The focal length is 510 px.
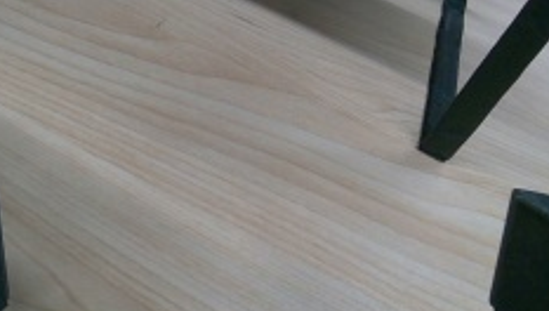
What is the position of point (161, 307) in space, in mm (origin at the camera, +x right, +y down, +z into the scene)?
(-21, 28, 92)

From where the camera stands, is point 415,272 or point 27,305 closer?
point 27,305

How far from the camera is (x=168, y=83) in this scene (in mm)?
143

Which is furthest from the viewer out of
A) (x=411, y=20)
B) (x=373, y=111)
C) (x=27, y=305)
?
(x=411, y=20)

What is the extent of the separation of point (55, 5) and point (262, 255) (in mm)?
103

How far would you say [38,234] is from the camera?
9.4 centimetres

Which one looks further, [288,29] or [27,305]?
[288,29]

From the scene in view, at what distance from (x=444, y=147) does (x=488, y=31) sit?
117mm

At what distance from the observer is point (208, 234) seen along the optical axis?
0.109m

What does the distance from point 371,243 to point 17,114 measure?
89mm

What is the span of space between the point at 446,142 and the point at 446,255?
39 mm

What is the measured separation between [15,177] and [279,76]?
0.090 meters

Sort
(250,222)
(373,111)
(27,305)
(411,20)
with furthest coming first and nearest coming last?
(411,20) > (373,111) > (250,222) > (27,305)

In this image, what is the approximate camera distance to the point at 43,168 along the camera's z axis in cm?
10.5

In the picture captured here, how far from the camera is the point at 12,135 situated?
10.9 cm

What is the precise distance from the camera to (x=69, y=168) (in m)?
0.108

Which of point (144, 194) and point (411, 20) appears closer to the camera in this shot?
point (144, 194)

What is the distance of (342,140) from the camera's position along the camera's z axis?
0.496 feet

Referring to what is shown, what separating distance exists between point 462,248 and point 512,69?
0.154ft

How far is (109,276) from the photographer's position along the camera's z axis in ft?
0.304

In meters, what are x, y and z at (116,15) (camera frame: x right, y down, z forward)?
(-0.051, -0.045, 0.160)

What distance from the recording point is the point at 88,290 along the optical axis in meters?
0.089

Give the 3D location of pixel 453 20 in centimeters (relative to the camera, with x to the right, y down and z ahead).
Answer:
(7.9, -6.1, 24.4)
